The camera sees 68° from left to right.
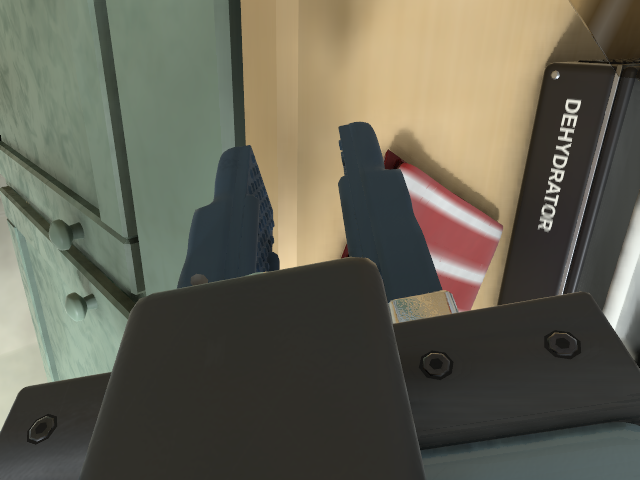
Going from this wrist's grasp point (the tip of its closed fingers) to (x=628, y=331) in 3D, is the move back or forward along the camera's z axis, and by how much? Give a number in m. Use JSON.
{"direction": "forward", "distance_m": 0.301}

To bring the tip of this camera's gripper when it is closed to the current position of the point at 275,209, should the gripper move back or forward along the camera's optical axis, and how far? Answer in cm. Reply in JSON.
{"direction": "forward", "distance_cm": 5.4}

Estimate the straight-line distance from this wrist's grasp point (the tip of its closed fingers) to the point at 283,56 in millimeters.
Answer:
57

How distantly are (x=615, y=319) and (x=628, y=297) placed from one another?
0.219 ft

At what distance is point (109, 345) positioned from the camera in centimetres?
57.0

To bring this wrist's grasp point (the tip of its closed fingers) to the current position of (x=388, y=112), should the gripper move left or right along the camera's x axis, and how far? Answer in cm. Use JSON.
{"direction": "right", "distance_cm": 3.9}

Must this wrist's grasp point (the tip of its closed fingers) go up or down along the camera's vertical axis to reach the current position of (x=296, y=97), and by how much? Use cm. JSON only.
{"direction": "up", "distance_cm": 3.5}

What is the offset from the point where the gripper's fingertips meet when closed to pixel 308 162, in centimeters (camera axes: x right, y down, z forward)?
(0.0, -1.1, 4.9)

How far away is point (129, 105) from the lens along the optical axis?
1.051ft

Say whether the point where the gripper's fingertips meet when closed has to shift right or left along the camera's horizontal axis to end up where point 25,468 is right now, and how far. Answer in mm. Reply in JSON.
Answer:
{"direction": "left", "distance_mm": 37}

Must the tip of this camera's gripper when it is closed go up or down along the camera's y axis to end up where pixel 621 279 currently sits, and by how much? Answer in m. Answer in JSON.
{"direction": "down", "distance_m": 0.051}

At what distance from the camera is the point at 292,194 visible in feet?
0.677

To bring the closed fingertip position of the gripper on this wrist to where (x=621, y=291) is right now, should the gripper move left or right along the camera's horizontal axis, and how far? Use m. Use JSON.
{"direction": "right", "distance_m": 0.224}

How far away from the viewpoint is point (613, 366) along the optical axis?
2.47 inches

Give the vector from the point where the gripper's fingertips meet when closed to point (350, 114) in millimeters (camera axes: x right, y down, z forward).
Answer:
(19, -34, 57)

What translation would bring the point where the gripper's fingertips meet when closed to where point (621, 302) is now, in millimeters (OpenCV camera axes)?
(225, 68, 188)

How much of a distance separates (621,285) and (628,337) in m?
0.167

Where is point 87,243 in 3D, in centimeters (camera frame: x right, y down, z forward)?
(-23.7, 0.4, 48.3)

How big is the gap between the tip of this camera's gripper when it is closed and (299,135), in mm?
45
